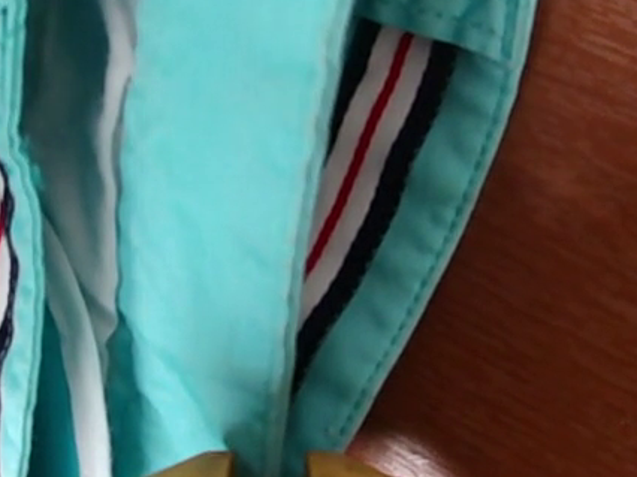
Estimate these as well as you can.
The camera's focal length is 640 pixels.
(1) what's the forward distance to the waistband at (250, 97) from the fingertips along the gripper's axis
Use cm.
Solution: Approximately 1.2 centimeters.
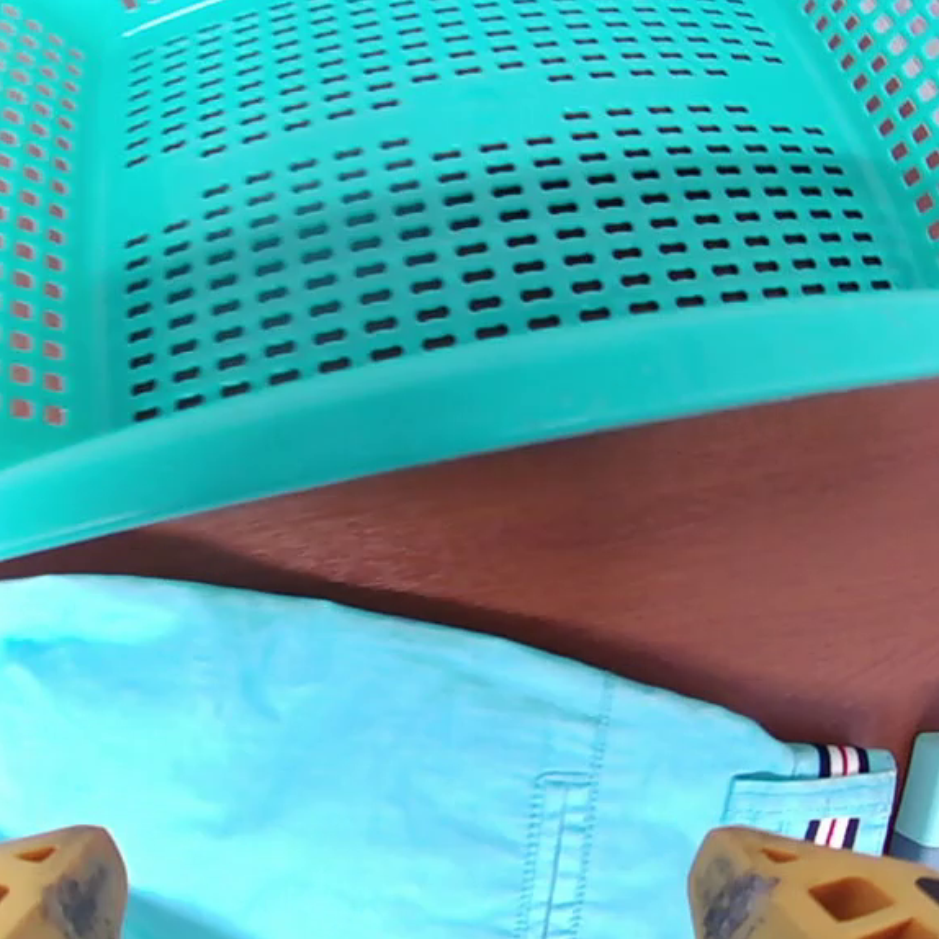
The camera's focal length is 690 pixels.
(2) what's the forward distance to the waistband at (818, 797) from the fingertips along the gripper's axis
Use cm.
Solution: Approximately 4.7 centimeters.
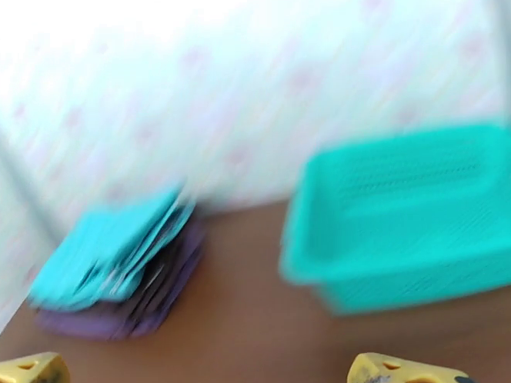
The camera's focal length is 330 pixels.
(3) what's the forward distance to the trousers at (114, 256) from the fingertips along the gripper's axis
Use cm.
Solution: Approximately 32.6 centimeters.
